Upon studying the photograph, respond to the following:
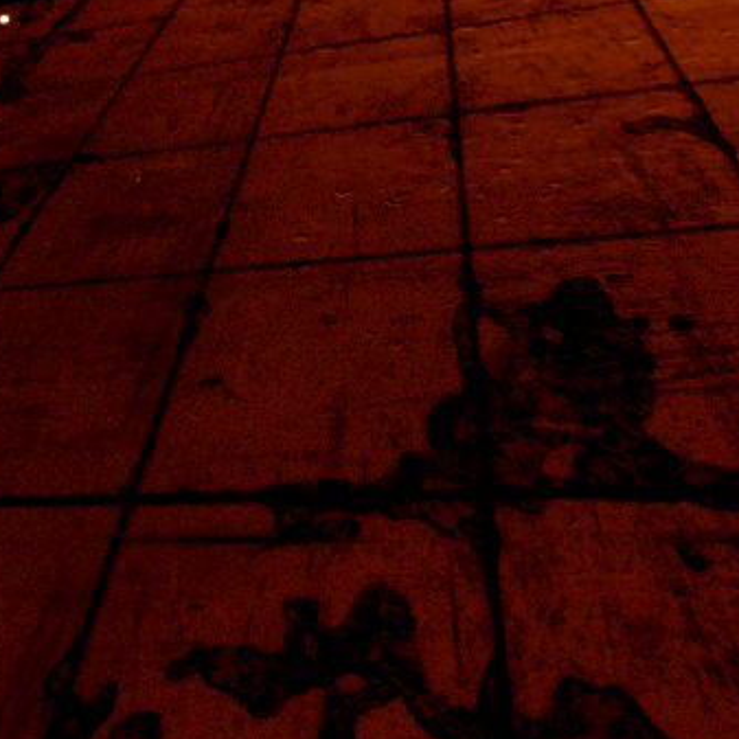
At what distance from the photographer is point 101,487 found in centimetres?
116

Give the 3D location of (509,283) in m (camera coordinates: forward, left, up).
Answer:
(1.34, -0.26, 0.17)

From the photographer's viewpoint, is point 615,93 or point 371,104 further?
point 371,104

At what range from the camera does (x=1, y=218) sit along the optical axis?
1.79m

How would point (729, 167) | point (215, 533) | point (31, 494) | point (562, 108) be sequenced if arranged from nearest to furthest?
point (215, 533), point (31, 494), point (729, 167), point (562, 108)

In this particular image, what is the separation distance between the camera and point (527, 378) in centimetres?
119

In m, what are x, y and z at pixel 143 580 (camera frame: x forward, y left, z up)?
(1.05, 0.33, -0.30)

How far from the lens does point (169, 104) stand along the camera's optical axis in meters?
2.10

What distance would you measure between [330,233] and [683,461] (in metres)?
0.83

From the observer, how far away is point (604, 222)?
1.41m

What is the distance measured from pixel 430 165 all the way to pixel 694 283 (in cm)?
65

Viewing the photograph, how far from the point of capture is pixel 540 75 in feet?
6.06

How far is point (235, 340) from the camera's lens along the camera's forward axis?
1.34 meters

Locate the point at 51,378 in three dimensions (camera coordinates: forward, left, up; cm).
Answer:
(135, 63, -1)

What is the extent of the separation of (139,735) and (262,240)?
3.20 ft

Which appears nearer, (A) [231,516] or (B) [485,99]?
(A) [231,516]

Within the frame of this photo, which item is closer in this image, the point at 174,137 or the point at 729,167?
the point at 729,167

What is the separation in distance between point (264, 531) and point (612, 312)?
69 cm

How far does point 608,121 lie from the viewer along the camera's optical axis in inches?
64.9

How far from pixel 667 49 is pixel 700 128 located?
41 cm

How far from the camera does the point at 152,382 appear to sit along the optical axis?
1304 millimetres

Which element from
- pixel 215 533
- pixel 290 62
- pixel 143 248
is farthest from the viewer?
pixel 290 62

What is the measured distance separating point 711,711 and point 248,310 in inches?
37.5
